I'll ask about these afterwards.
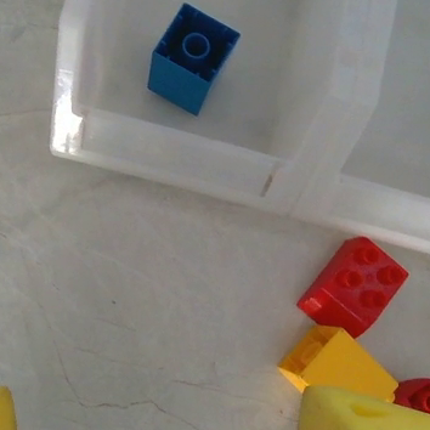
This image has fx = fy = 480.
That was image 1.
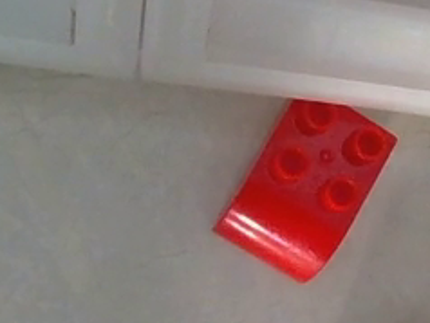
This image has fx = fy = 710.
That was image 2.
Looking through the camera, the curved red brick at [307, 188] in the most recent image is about 195mm away.
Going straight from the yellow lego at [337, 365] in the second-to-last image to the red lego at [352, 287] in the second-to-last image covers 40mm.
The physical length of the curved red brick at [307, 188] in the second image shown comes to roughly 49mm.
